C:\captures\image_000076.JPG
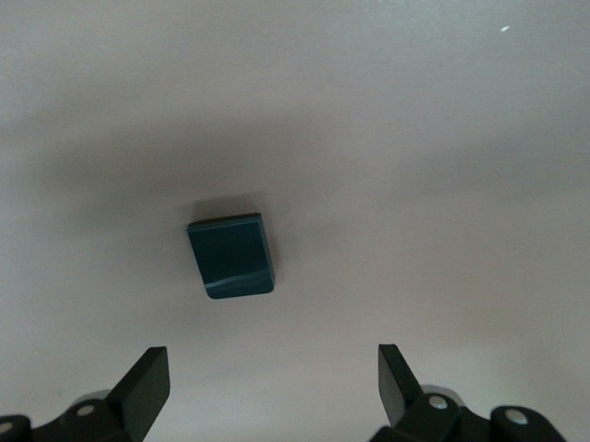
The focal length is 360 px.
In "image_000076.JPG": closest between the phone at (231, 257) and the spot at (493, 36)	spot at (493, 36)
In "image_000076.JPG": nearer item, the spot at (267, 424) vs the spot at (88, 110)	spot at (88, 110)
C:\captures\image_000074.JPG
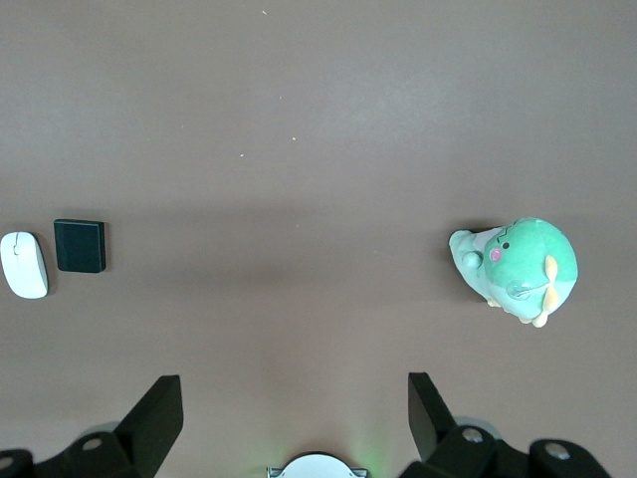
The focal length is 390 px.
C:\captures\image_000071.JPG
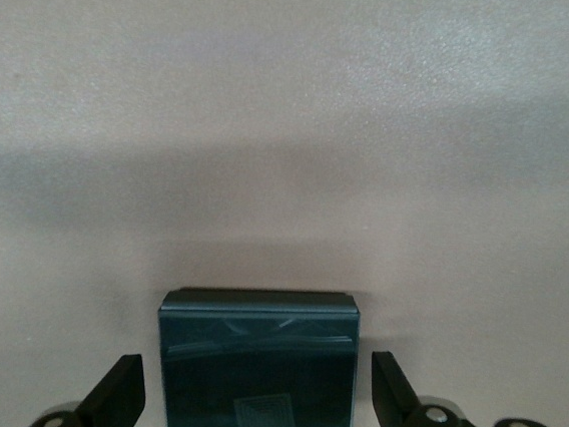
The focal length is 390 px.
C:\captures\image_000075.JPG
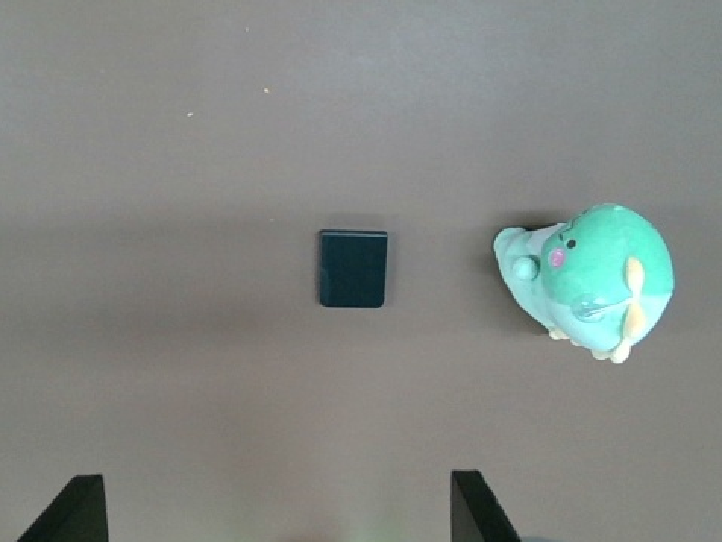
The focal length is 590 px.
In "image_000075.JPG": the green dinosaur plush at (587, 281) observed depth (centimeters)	49
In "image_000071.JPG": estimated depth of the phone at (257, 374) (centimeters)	14
